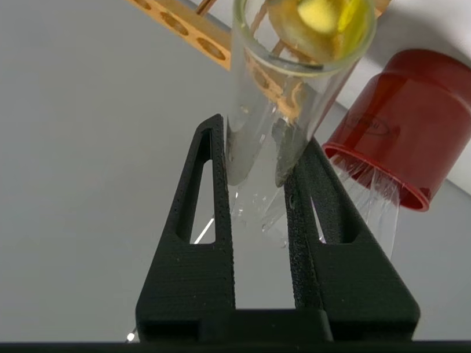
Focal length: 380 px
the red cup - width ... 7.5 centimeters
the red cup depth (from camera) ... 23.4 centimeters
